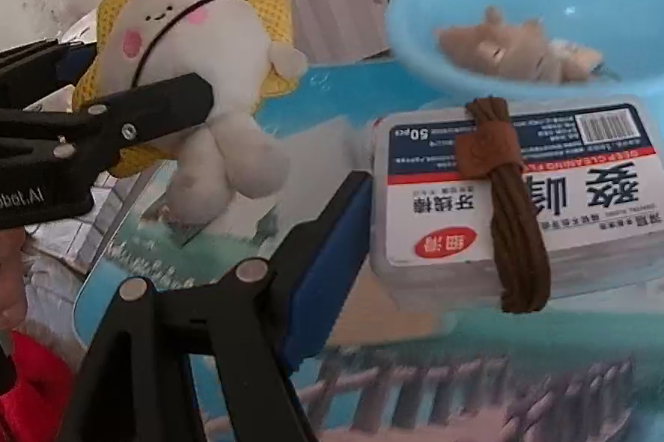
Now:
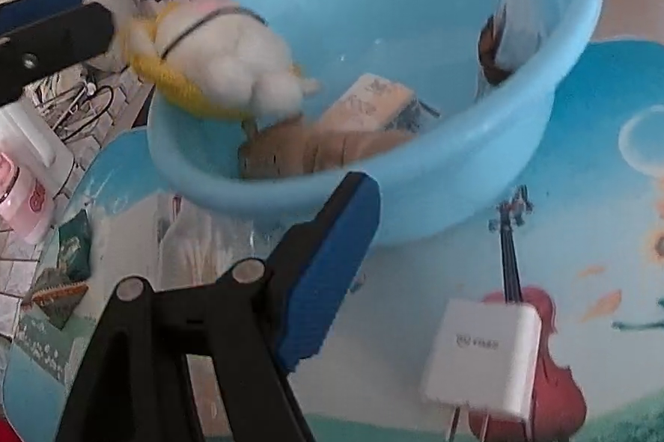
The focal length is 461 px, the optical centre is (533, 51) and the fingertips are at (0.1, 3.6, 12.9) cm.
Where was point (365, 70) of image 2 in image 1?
[555, 36]
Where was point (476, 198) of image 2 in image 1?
out of view
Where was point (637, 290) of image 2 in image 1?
out of view
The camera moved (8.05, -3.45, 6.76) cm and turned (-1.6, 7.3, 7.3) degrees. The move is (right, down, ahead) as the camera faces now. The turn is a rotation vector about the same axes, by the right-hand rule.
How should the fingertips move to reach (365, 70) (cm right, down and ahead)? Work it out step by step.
Same point in image 1: (555, 36)
Lens distortion: small
Without the rotation = (555, 36) rotated by (1.6, -7.3, -7.3) degrees = (493, 24)
Parallax in x = 493 - 365 = 128 px
Pixels from centre = 493 - 533 = -40 px
Depth = (focal length * move right - pixels from centre * move ahead) / parallax = (461 * 8.05 - (-40) * 6.76) / 128 = (3711.05 - (-270.4)) / 128 = 3981.45 / 128 = 31.1 cm
Right of the camera: about -11.9 cm
Down from the camera: about 1.3 cm
From the fingertips = (right, down, depth) - fingertips = (-11.9, 1.3, 31.1) - (0.1, 3.6, 12.9) = (-12.0, -2.3, 18.2) cm
Between the fingers? no
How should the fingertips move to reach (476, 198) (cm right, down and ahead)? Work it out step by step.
Same point in image 1: out of view, so can't triangulate
Depth: about 19.6 cm
Right of the camera: about -2.5 cm
Down from the camera: about 6.5 cm
From the fingertips = (right, down, depth) - fingertips = (-2.5, 6.5, 19.6) - (0.1, 3.6, 12.9) = (-2.6, 2.9, 6.7) cm
Between the fingers? no
